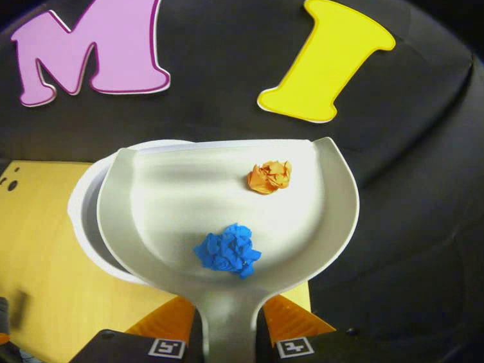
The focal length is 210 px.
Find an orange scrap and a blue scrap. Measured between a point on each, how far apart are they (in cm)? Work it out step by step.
Orange scrap: at (269, 177), depth ≈ 16.6 cm
Blue scrap: at (228, 250), depth ≈ 15.2 cm
Difference in the image plane ≈ 7.3 cm
Depth difference = 16.6 - 15.2 = 1.4 cm
Total distance = √(difference in the image plane² + depth difference²) = √(7.3² + 1.4²) = 7.4 cm
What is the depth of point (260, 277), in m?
0.140
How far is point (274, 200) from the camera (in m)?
0.167
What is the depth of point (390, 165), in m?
0.432
